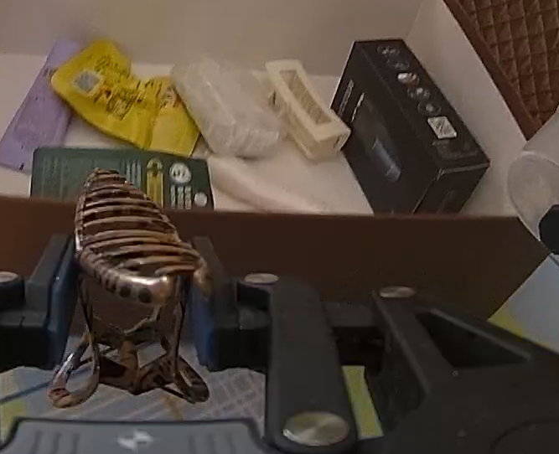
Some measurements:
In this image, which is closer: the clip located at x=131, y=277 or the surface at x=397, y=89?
the clip located at x=131, y=277
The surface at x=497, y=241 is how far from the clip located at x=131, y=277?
about 237 millimetres
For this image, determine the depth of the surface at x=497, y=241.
about 310 millimetres
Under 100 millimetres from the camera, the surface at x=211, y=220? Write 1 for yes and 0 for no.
0
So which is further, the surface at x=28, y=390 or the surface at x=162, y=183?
the surface at x=162, y=183
